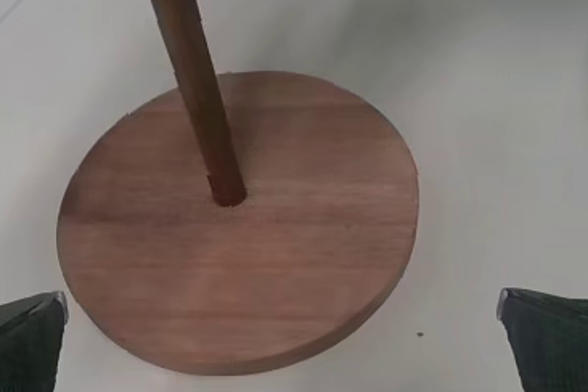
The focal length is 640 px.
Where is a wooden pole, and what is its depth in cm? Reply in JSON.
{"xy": [175, 12], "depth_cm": 16.6}
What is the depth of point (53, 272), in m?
0.251
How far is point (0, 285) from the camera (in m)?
0.253
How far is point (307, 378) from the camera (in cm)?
20.4
